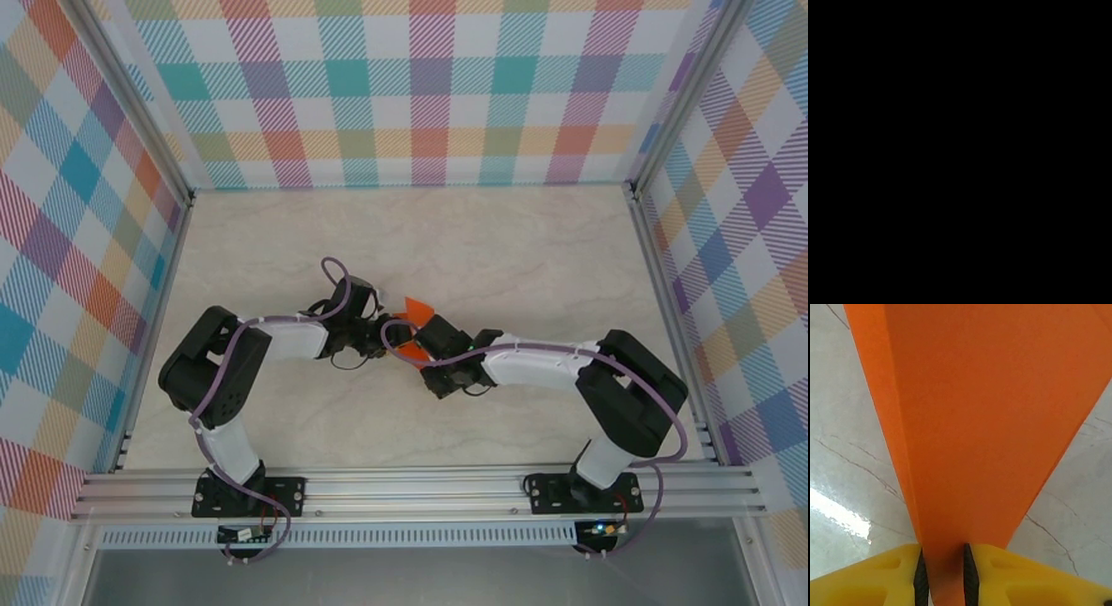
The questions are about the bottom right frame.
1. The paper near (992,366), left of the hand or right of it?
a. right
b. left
a. right
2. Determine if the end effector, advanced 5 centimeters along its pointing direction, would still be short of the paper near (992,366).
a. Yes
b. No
b. No
